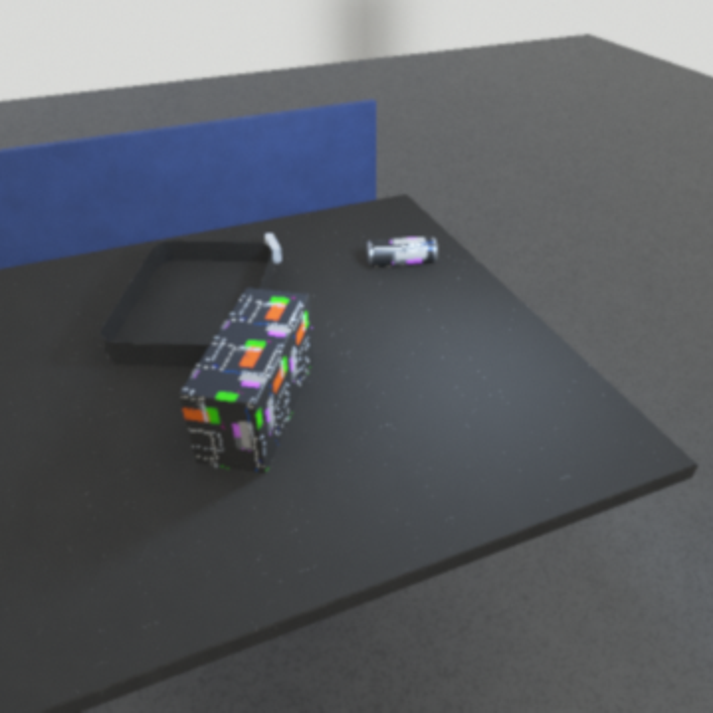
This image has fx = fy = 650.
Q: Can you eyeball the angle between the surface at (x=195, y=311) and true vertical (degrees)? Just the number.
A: 90
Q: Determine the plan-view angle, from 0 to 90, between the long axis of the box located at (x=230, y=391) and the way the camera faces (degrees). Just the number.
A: 13
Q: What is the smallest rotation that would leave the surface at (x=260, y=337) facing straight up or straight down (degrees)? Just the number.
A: 0
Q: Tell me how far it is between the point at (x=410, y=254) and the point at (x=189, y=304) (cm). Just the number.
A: 43.3
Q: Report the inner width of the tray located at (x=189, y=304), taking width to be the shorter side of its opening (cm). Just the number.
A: 23.6
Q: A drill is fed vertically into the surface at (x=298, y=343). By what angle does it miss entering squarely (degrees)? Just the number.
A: 89
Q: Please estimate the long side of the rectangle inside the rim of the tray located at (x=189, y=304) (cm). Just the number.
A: 33.2
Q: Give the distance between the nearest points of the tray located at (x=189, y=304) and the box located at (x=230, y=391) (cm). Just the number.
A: 1.0
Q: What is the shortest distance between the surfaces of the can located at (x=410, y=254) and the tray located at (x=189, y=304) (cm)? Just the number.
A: 18.6
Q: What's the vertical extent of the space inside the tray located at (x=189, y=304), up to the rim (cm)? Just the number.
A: 4.4
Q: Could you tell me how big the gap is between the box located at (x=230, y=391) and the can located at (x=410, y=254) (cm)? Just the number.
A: 29.2
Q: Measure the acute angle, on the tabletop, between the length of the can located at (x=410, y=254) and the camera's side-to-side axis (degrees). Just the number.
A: 7
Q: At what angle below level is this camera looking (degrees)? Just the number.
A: 39
